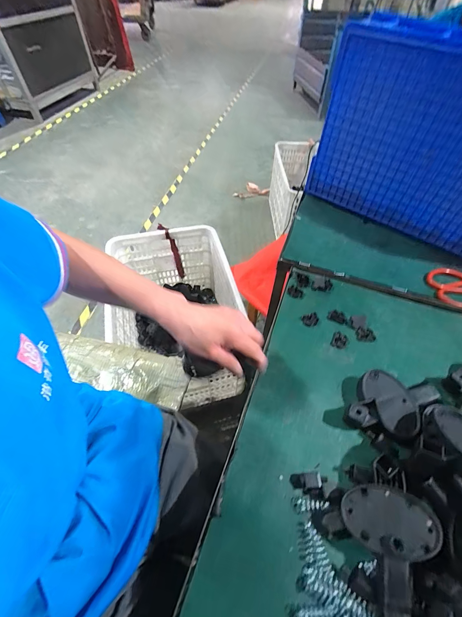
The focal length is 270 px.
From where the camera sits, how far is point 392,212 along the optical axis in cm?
62.3

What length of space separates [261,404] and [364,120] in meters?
0.58

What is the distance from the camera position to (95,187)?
1861 mm

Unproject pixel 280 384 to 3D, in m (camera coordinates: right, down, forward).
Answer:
(0.080, 0.123, 0.431)

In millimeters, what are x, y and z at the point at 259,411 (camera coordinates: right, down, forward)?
(44, 158, 408)

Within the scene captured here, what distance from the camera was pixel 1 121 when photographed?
1792 millimetres

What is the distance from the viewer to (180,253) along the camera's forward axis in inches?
47.71

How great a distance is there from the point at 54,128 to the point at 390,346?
8.236 feet

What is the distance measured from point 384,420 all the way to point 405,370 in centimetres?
12.0

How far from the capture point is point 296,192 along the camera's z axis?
1.35 meters

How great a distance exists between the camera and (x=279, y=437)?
38.6cm

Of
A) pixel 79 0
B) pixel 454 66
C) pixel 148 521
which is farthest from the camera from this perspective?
pixel 79 0

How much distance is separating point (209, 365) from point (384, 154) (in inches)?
21.86

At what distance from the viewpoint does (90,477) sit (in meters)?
0.30

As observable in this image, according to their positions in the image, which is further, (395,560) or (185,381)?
(185,381)

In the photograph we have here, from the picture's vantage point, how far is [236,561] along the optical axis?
0.30 metres

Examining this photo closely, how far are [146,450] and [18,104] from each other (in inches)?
96.19

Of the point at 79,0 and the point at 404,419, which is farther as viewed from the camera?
the point at 79,0

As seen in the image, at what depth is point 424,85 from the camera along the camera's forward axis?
45.4cm

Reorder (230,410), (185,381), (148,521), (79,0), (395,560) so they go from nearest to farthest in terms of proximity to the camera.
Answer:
1. (395,560)
2. (148,521)
3. (185,381)
4. (230,410)
5. (79,0)

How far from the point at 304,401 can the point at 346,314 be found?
187mm

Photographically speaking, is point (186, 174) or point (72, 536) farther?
point (186, 174)

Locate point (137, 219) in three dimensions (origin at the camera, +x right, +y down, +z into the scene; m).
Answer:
(-0.590, -0.558, 1.750)
